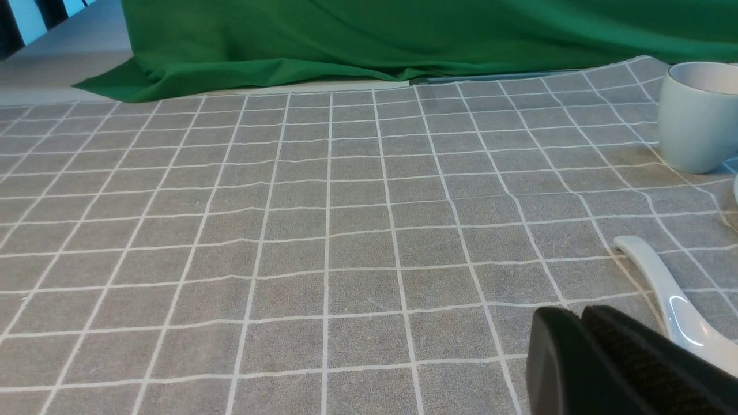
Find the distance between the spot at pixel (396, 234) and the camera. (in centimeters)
~37.8 cm.
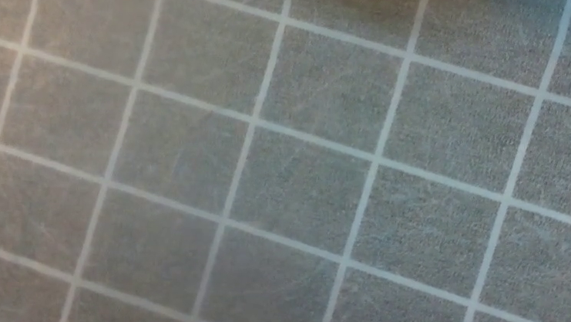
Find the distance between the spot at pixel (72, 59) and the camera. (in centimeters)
~28.0 cm.
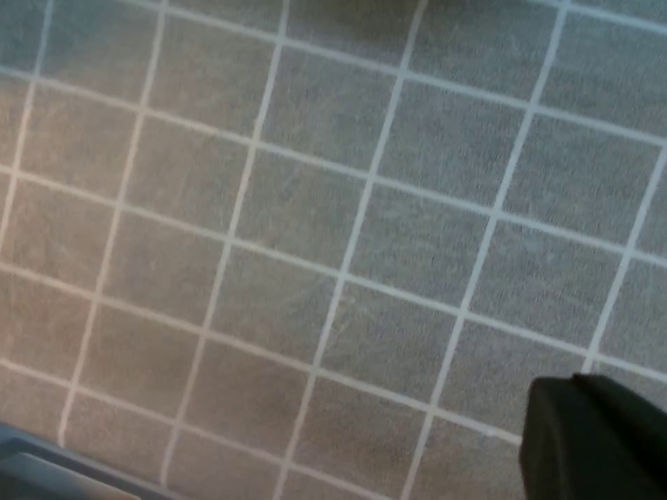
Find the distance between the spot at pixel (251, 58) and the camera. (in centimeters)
~24.5 cm.
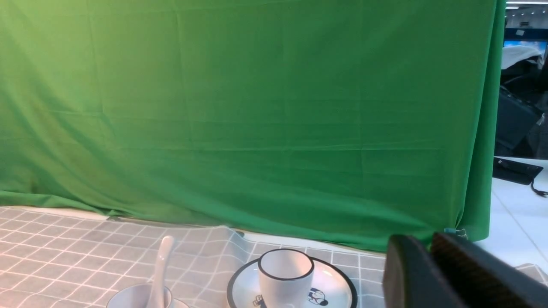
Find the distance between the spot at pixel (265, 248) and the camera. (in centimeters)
~71.5 cm.
